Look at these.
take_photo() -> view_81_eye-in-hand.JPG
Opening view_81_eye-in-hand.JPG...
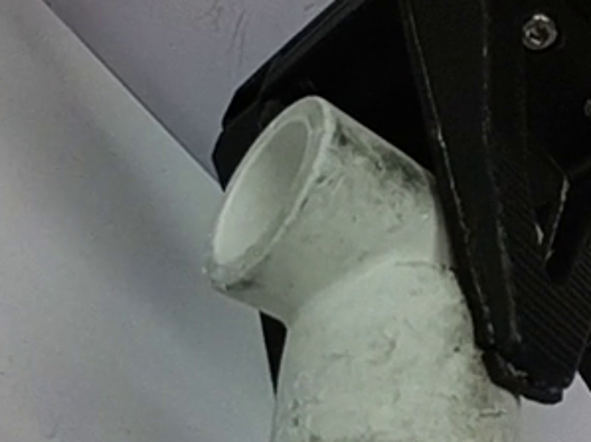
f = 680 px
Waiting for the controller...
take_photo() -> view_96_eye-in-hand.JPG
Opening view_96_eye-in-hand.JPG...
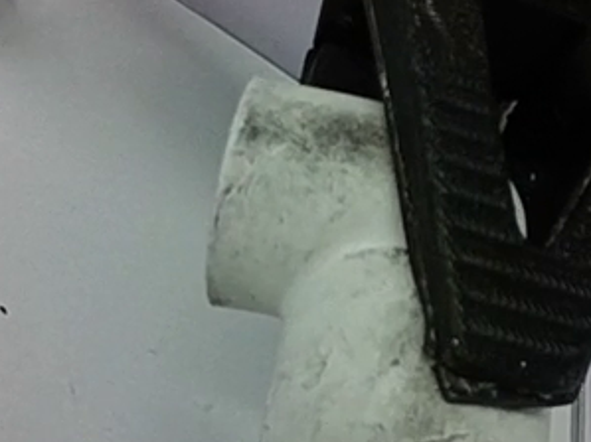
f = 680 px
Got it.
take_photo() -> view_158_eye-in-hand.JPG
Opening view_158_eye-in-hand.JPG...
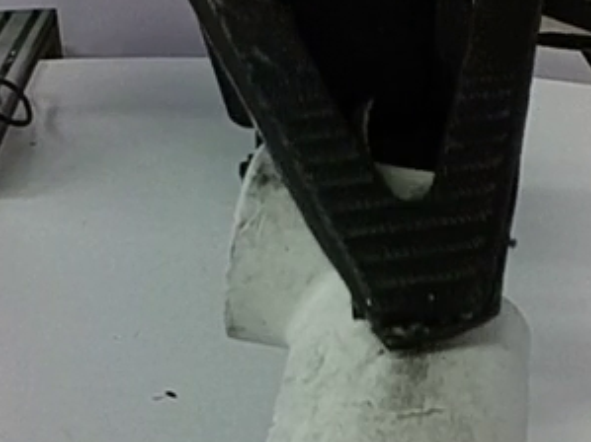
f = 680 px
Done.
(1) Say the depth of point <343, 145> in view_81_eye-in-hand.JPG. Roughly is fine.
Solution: 4 inches.
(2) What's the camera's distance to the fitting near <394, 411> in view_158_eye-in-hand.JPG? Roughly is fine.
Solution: 3 inches.
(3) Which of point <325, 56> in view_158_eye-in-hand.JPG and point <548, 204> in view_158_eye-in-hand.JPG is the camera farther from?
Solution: Point <548, 204> in view_158_eye-in-hand.JPG.
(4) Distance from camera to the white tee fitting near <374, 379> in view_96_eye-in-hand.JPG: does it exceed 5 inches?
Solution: No.
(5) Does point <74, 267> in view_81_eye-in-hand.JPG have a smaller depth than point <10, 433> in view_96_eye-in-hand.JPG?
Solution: No.
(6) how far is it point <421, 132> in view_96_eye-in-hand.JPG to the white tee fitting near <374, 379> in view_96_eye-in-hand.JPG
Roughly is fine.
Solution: 1 inch.
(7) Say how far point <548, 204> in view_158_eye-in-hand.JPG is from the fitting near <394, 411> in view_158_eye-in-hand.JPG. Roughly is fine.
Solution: 17 inches.
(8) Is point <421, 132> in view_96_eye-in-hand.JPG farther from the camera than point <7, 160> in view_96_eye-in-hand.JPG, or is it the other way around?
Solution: Point <7, 160> in view_96_eye-in-hand.JPG.
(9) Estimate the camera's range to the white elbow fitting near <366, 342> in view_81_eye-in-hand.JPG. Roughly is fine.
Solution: 3 inches.
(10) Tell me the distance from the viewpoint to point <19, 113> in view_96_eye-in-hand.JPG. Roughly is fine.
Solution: 18 inches.
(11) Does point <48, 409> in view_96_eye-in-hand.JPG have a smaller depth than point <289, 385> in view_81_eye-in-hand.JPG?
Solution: No.
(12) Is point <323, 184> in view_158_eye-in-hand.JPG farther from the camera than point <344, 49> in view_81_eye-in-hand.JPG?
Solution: No.
